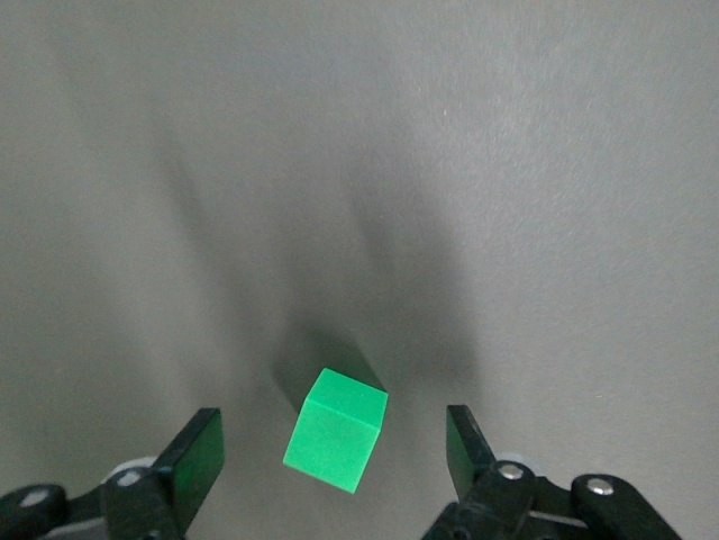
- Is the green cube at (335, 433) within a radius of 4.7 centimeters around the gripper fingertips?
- Yes.
